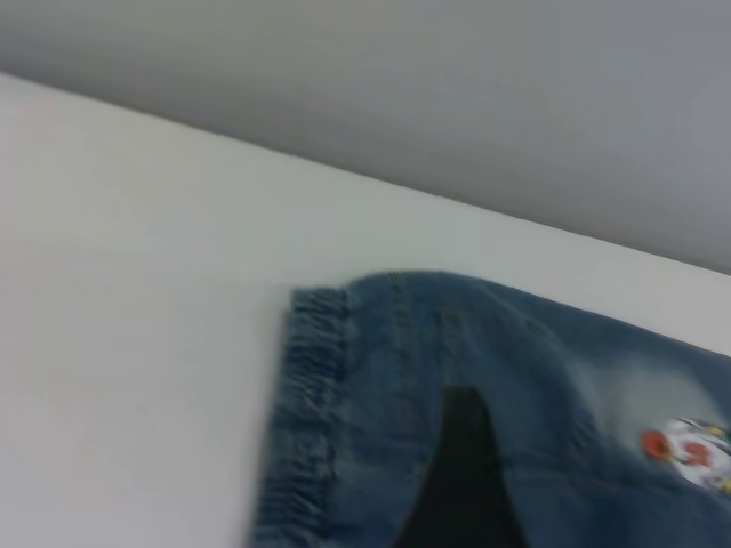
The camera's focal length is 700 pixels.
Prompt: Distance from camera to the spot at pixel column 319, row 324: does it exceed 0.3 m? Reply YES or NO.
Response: YES.

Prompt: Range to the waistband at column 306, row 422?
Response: Approximately 0.47 m.

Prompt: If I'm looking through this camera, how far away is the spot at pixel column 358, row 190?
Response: Approximately 0.67 m.

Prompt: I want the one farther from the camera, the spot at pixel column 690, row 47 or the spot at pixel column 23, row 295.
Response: The spot at pixel column 690, row 47.

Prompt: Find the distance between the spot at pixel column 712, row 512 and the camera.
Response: Approximately 0.53 m.

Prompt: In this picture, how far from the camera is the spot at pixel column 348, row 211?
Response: Approximately 0.64 m.

